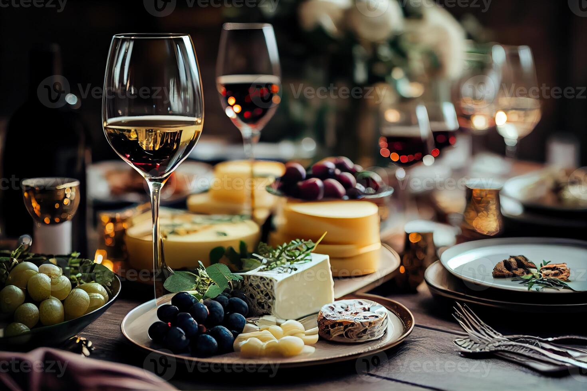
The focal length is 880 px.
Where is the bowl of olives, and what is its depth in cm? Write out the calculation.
Position in the image: (330, 182)
Edges: (268, 185), (392, 187)
Apparent size = √((392 − 268)² + (187 − 185)²) = 124 px
Real size ≈ 13.1 cm
Distance from the camera = focal length × real size / apparent size = 880 × 13.1 / 124 = 93.0 cm
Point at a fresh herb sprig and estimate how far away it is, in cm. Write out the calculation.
Position in the image: (202, 281)
Edges: (163, 285), (242, 277)
Apparent size = √((242 − 163)² + (285 − 277)²) = 79 px
Real size ≈ 6.7 cm
Distance from the camera = focal length × real size / apparent size = 880 × 6.7 / 79 = 74.6 cm
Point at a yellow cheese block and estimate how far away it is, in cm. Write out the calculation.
Position in the image: (188, 239)
Edges: (127, 247), (259, 230)
Apparent size = √((259 − 127)² + (247 − 230)²) = 133 px
Real size ≈ 13.2 cm
Distance from the camera = focal length × real size / apparent size = 880 × 13.2 / 133 = 87.3 cm
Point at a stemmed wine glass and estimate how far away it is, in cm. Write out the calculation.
Position in the image: (153, 113)
Edges: (149, 34), (158, 303)
Apparent size = √((158 − 149)² + (303 − 34)²) = 269 px
Real size ≈ 22.2 cm
Distance from the camera = focal length × real size / apparent size = 880 × 22.2 / 269 = 72.6 cm
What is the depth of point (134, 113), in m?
0.721
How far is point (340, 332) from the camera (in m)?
0.711
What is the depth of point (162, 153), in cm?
73.5
